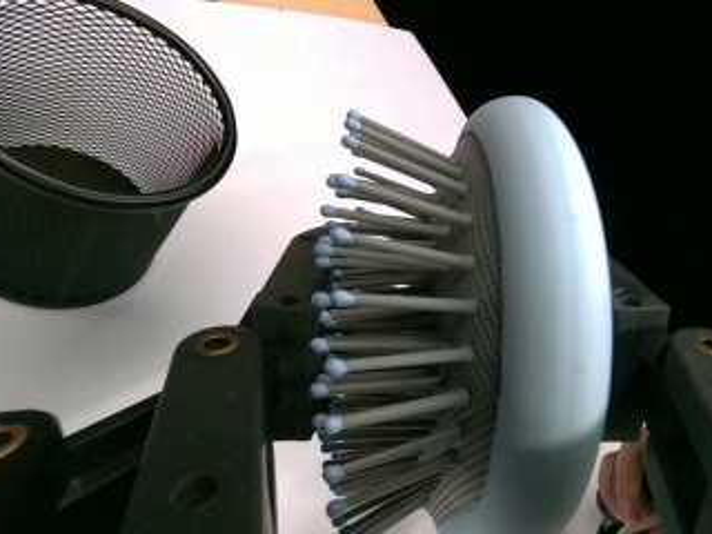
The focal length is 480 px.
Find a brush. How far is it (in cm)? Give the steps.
Pixel: (463, 301)
Edges: (317, 314), (610, 314)
Span in pixels = 610 - 317 = 293 px
Actual span ≈ 4.7 cm
Distance = focal length · actual span / span in pixels = 480 · 4.7 / 293 = 7.7 cm
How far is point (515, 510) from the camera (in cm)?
7.2
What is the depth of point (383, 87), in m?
0.461
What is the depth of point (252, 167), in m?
0.315
